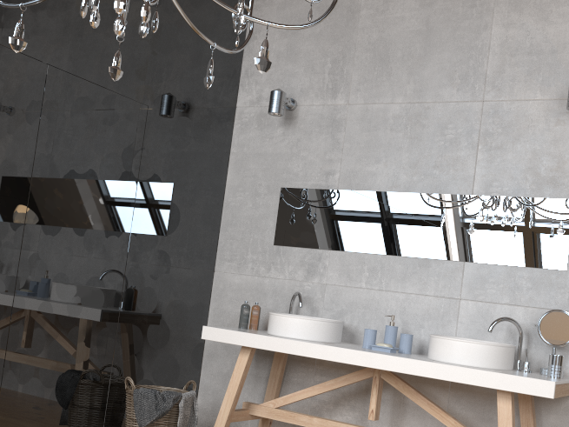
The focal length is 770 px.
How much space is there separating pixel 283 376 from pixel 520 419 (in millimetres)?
1513

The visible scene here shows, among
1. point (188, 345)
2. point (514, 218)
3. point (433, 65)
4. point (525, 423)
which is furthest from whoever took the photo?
point (188, 345)

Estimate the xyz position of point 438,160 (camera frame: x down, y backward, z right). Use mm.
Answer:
(-306, -4472, 893)

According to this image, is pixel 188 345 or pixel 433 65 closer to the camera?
pixel 433 65

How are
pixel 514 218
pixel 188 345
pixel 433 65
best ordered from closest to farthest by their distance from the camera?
pixel 514 218
pixel 433 65
pixel 188 345

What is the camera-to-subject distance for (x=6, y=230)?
3.80 m

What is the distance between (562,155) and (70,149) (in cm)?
261

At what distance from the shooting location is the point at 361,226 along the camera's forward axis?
4656mm

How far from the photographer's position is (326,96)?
16.2 ft

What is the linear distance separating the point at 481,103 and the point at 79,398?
2791 millimetres

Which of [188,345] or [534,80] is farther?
[188,345]

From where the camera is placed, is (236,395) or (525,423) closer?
(525,423)

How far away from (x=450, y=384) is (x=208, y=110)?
7.60 ft

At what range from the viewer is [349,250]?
15.3 feet

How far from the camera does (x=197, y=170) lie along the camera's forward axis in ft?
16.4

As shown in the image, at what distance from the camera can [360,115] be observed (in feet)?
15.7

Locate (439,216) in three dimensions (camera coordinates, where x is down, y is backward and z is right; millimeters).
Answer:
(21, -4402, 893)

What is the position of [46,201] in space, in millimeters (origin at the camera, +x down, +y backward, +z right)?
(-60, -3994, -1218)

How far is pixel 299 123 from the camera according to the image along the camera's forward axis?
5.03 metres

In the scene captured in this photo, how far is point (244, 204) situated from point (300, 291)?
2.42ft

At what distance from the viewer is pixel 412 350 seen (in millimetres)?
4361

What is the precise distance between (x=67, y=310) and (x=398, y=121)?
7.21ft

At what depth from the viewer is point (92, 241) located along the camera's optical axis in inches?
168
